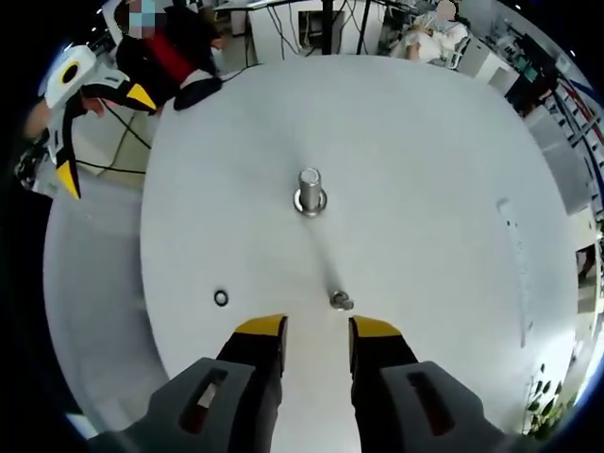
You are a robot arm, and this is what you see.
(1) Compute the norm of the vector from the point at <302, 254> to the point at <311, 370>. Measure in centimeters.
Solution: approximately 13.0 centimeters
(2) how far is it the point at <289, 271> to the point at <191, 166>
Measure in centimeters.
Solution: approximately 20.9 centimeters
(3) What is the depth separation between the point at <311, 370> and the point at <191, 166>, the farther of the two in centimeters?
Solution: approximately 7.0 centimeters
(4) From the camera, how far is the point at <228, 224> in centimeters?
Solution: approximately 22.2 centimeters
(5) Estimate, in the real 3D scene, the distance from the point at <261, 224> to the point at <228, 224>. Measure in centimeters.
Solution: approximately 4.1 centimeters
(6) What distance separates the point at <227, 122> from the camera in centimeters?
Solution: approximately 26.9 centimeters
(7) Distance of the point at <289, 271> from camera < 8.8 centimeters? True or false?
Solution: false
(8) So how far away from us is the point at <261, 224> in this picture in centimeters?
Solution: approximately 22.1 centimeters
